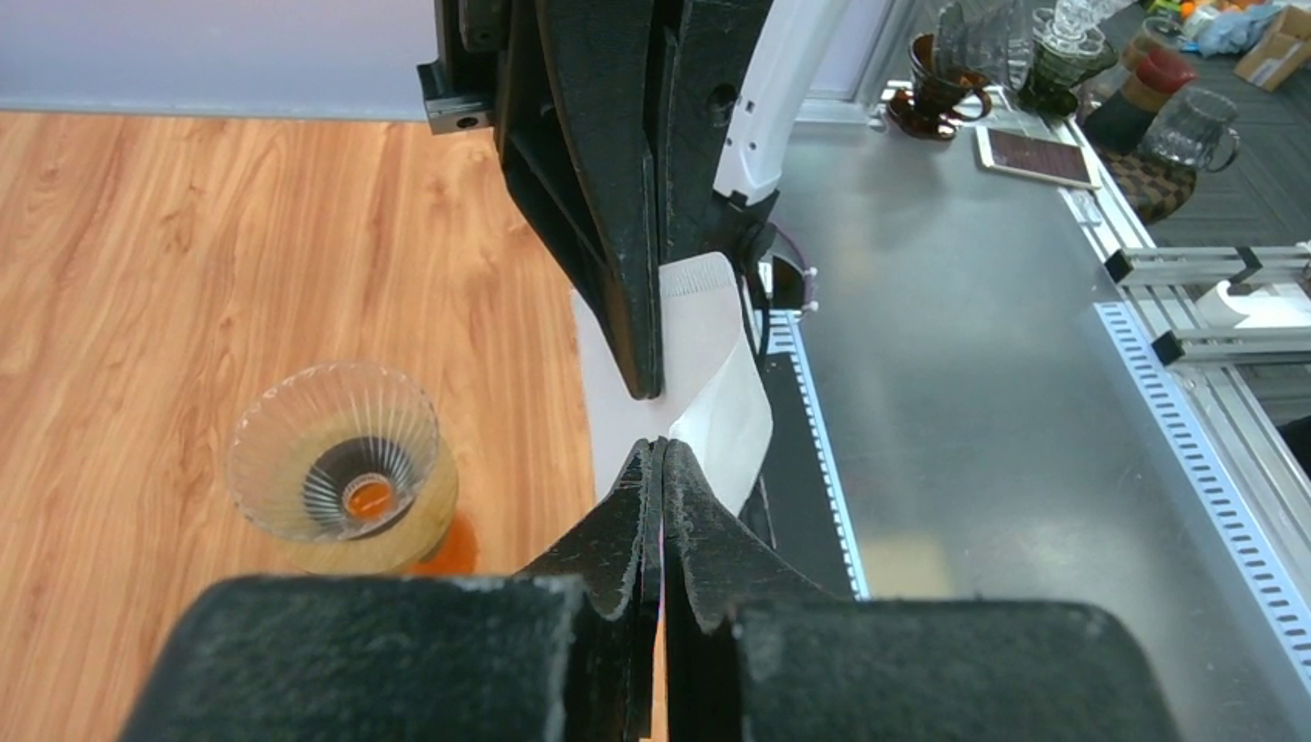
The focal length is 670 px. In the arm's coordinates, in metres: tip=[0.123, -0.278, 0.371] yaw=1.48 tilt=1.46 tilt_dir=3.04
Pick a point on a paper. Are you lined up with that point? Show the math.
Paper: at (707, 413)
Spot straight below the gripper: (615, 690)
Offset right in the picture ≈ 0.011 m
Offset up in the picture ≈ 0.014 m
Picture right, in the arm's axes = (cos(yaw), sin(yaw)) = (cos(1.48), sin(1.48)) = (0.091, 0.996)
Picture up, in the arm's axes = (-sin(yaw), cos(yaw)) = (-0.996, 0.091)
Move = offset right · picture right + offset up · picture up = 0.011 · (0.091, 0.996) + 0.014 · (-0.996, 0.091) = (-0.013, 0.012) m
Goal = tip + move = (0.123, -0.278) + (-0.013, 0.012) = (0.110, -0.266) m
Distance to move = √((-0.013)² + 0.012²) = 0.018 m
Lined up (within 0.02 m)? 0.018 < 0.02, so yes
